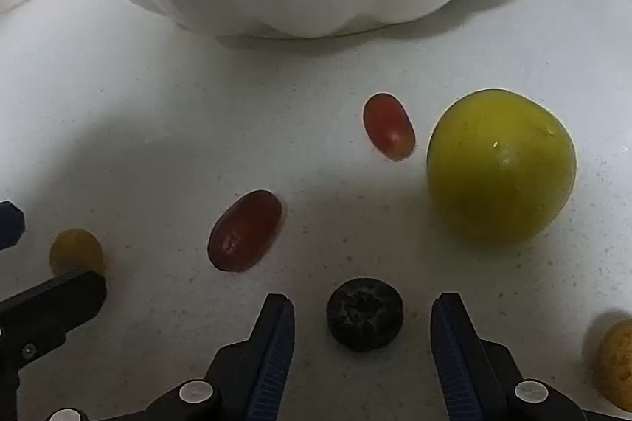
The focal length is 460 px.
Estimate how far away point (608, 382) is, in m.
0.105
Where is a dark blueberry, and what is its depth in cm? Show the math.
Position in the image: (365, 315)
Opposite edges: (326, 315), (403, 315)
Apparent size = 403 - 326 = 77 px
Real size: about 2.2 cm
Depth = focal length * real size / apparent size = 460 * 2.2 / 77 = 13.1 cm
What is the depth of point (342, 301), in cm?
12.8
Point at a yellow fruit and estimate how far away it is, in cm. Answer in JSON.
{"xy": [76, 250], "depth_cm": 13.9}
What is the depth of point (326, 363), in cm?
12.8
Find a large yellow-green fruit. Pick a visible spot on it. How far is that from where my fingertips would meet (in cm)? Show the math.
Where the fingertips would meet: pixel (365, 308), depth: about 12.9 cm
Large yellow-green fruit: pixel (500, 167), depth: about 12.2 cm
Ahead = object depth - fingertip depth = 12.2 - 12.9 = -0.7 cm
Right of the fingertips: about 3.7 cm
Down from the fingertips: about -4.1 cm
Straight-line distance = sqrt(ahead^2 + right^2 + down^2) = sqrt((-0.7)^2 + 3.7^2 + (-4.1)^2) = 5.6 cm
